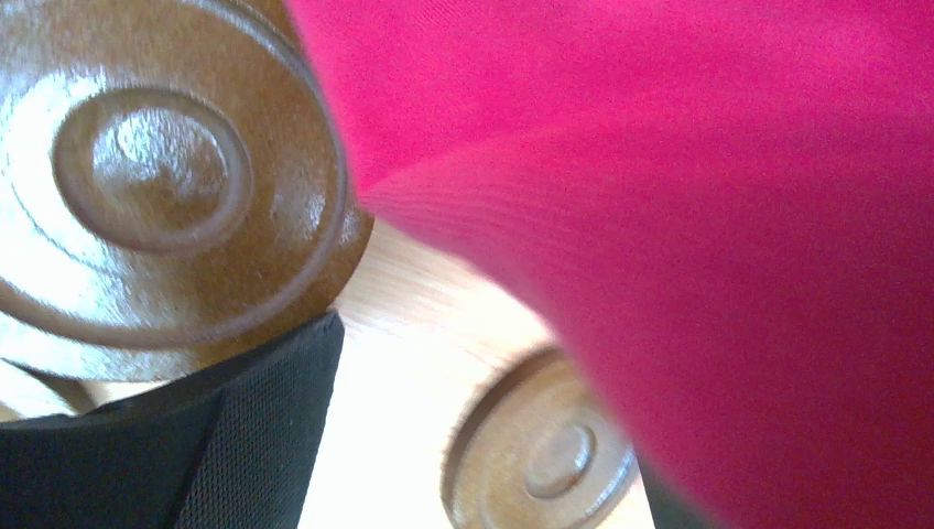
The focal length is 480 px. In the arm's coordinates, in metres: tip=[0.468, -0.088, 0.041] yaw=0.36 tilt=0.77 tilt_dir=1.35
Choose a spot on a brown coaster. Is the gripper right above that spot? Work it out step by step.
Brown coaster: at (186, 228)
Where the gripper would land: (439, 303)
Offset right in the image: about -0.075 m
Offset up in the image: about 0.034 m
Image right, in the arm's axes = (cos(yaw), sin(yaw)) = (cos(0.36), sin(0.36)) = (0.936, 0.352)
Image up, in the arm's axes = (-sin(yaw), cos(yaw)) = (-0.352, 0.936)
Move = offset right * image right + offset up * image up = -0.075 * (0.936, 0.352) + 0.034 * (-0.352, 0.936) = (-0.082, 0.005) m
Target = tip + move = (0.468, -0.088) + (-0.082, 0.005) = (0.386, -0.083) m
Distance to move = sqrt((-0.082)^2 + 0.005^2) = 0.082 m
Lined up (within 0.02 m)? 0.082 >= 0.02, so no
